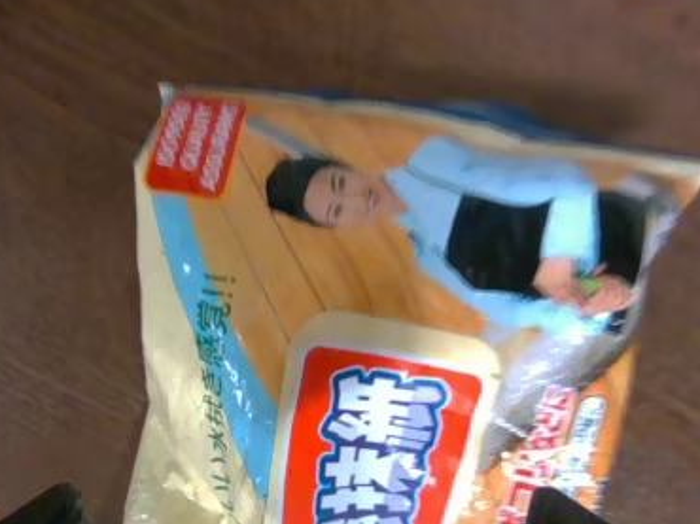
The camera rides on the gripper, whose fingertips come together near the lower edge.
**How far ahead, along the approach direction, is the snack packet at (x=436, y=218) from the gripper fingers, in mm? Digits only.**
46

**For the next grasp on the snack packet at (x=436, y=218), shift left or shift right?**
right

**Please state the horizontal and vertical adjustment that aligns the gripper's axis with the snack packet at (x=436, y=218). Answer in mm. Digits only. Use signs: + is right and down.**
26, -34

